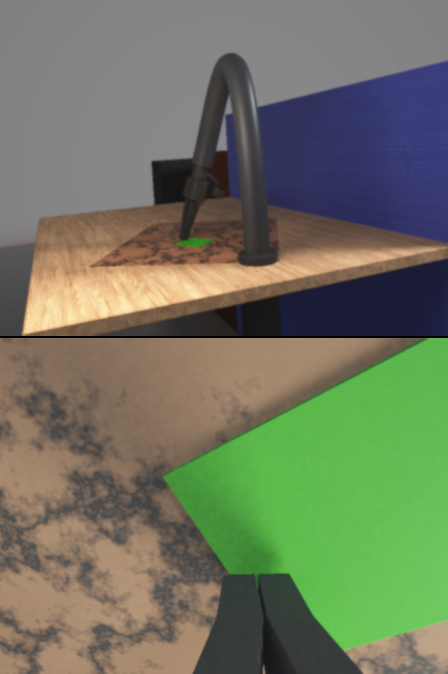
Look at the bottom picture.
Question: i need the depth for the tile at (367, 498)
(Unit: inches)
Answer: 5.2

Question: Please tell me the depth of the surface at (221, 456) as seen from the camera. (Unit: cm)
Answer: 13.3

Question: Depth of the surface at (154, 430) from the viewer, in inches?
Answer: 5.3

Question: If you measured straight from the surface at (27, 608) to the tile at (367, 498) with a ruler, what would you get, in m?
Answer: 0.130

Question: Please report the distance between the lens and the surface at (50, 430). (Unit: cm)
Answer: 14.1

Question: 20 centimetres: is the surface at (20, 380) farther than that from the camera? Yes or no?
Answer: no

